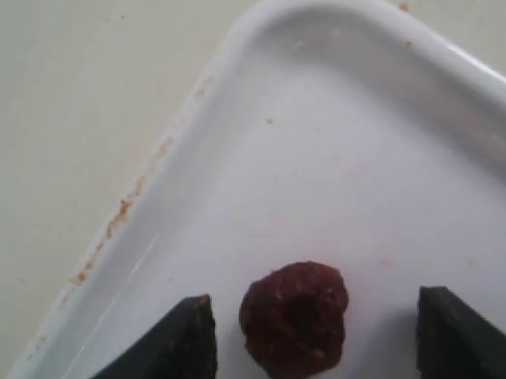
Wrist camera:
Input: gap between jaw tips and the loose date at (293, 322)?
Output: It's 0.7 centimetres.
